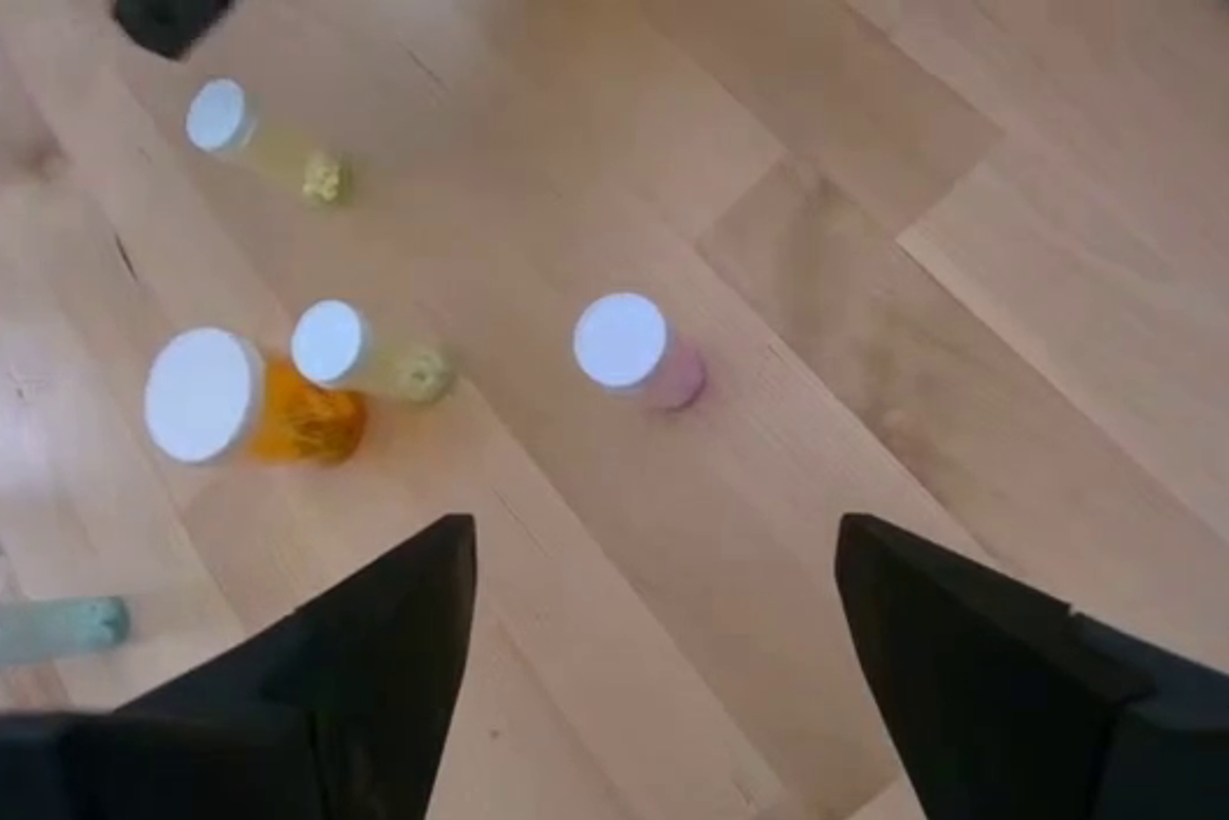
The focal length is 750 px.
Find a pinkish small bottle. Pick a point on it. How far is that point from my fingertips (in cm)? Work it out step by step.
Where the fingertips would meet: pixel (666, 545), depth ≈ 10.9 cm
Pinkish small bottle: pixel (638, 359), depth ≈ 20.1 cm
Forward = object depth - fingertip depth = 20.1 - 10.9 = 9.2 cm
Right of the fingertips ≈ 0.2 cm
Down from the fingertips ≈ -3.4 cm
Distance = sqrt(forward^2 + right^2 + down^2) = sqrt(9.2^2 + 0.2^2 + (-3.4)^2) = 9.8 cm
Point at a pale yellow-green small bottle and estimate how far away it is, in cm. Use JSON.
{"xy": [266, 147], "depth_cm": 27.8}
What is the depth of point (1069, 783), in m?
0.063
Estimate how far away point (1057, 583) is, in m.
0.215
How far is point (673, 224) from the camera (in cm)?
26.8
